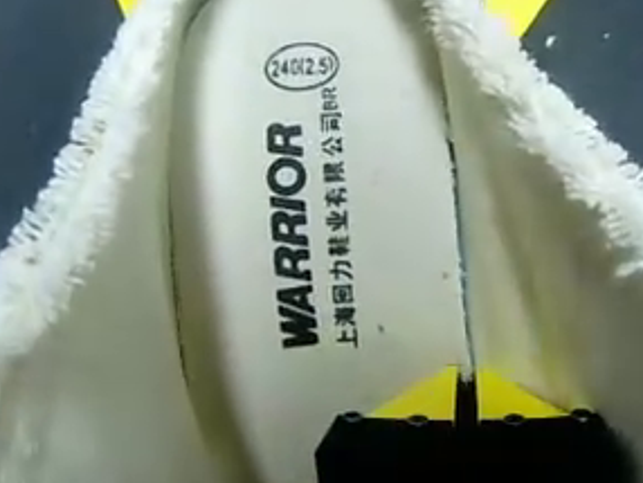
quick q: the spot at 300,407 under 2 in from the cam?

no

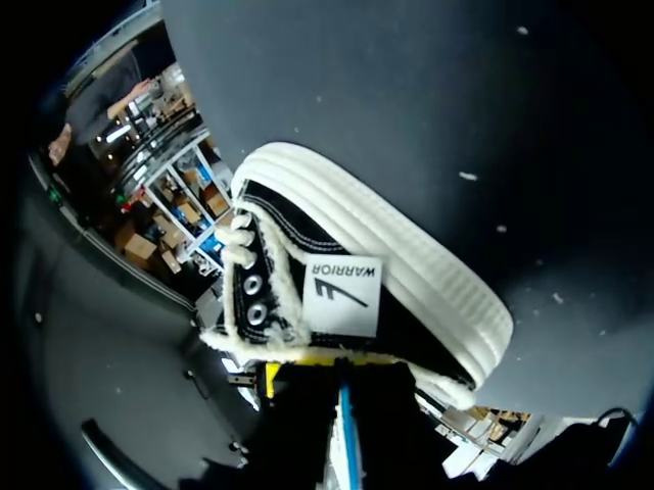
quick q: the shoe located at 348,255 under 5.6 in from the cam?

yes

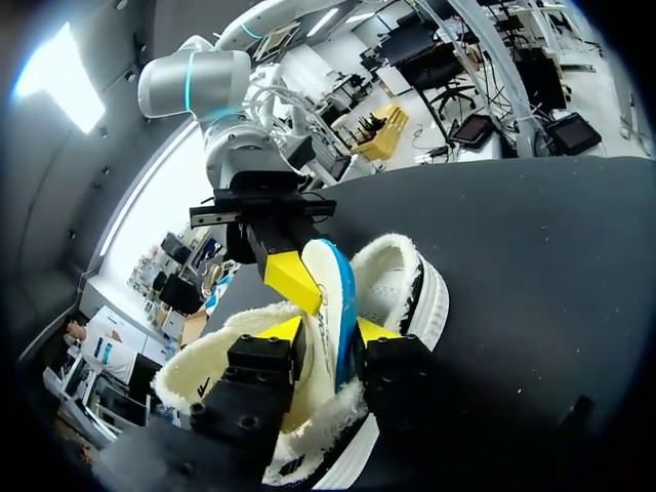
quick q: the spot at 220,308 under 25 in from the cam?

yes

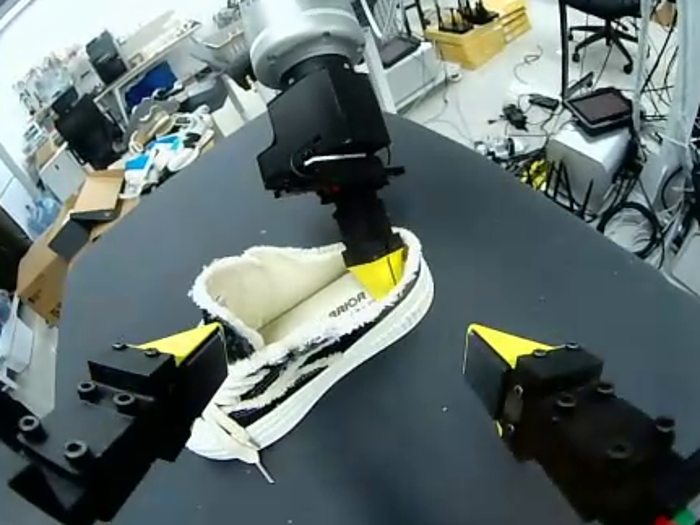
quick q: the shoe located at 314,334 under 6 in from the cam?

no

